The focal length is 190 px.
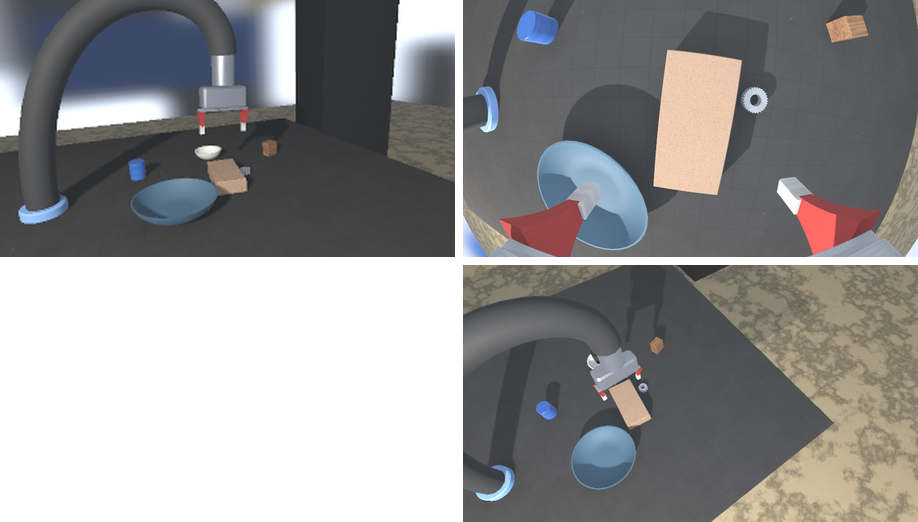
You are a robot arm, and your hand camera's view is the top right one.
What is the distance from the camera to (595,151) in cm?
20.9

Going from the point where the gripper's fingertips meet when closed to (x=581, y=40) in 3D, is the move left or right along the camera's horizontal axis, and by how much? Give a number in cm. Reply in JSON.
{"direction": "left", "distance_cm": 14.0}

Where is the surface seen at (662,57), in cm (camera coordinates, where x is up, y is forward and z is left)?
(8.0, 20.1, 3.2)

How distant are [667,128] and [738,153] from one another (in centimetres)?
9.4

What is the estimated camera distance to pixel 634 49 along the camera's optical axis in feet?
0.655

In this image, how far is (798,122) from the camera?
0.211 m

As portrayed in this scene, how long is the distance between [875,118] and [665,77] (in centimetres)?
32.7

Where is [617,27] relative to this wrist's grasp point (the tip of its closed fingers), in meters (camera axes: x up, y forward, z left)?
(0.153, 0.104, 0.087)

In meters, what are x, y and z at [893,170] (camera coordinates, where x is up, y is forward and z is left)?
(-0.086, 0.222, -0.418)

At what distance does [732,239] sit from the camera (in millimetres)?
255

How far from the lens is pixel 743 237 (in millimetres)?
254

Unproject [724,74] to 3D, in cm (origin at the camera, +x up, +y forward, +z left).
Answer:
(5.1, 17.2, -3.2)

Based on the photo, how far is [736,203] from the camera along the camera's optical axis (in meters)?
0.240

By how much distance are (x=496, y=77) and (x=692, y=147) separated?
38.3 cm

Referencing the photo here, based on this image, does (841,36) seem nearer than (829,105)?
Yes

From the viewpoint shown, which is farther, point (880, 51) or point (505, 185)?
point (505, 185)

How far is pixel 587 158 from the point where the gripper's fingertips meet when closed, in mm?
191

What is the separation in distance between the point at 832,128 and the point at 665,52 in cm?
24.0

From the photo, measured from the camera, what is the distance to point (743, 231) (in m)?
0.251

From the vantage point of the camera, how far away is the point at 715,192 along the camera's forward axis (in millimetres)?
200

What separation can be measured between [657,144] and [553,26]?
0.705 ft

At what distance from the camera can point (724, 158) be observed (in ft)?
0.625

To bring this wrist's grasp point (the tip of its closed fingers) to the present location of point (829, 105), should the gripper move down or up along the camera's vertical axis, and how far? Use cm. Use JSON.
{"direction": "up", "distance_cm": 6.3}

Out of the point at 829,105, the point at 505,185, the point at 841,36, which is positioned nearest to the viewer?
the point at 841,36

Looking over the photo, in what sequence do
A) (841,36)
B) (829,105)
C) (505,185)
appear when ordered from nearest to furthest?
(841,36) → (829,105) → (505,185)

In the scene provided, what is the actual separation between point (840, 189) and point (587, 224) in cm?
41.3
